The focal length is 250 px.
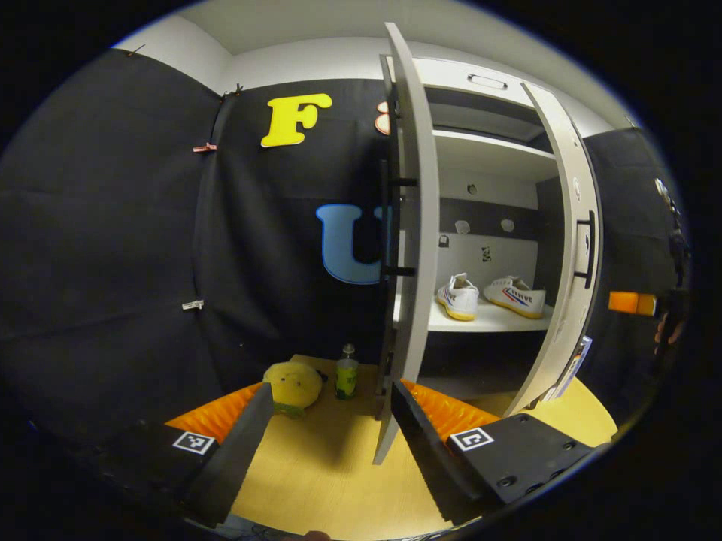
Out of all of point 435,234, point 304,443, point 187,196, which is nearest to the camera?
point 435,234

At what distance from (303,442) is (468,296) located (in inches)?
20.42

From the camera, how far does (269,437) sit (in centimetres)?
39.2

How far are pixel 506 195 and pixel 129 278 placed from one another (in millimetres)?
1204

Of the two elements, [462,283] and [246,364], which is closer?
[462,283]

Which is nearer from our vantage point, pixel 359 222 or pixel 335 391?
pixel 335 391

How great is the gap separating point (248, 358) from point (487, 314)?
879mm

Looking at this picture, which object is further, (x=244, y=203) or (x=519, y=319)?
(x=244, y=203)

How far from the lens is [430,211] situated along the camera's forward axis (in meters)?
0.189

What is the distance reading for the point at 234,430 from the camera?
0.075 metres

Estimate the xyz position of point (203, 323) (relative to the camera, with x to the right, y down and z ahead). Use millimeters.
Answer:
(-608, 240, 773)

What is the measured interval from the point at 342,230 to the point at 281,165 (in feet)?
1.190

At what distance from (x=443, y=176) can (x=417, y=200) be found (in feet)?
1.871

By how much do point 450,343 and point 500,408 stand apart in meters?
0.309

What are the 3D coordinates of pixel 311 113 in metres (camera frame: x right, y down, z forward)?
(-0.162, -0.684, 0.723)

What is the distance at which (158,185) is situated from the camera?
1.725 ft

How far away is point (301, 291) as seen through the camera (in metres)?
0.815

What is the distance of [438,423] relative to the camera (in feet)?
0.295

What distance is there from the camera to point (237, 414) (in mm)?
91

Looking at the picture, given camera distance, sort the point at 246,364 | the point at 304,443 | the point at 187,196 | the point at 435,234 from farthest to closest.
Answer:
the point at 246,364 > the point at 187,196 > the point at 304,443 > the point at 435,234

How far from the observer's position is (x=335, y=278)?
79.0cm

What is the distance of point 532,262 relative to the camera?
2.158 feet

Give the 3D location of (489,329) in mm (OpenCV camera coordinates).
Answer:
(277, 139, 447)
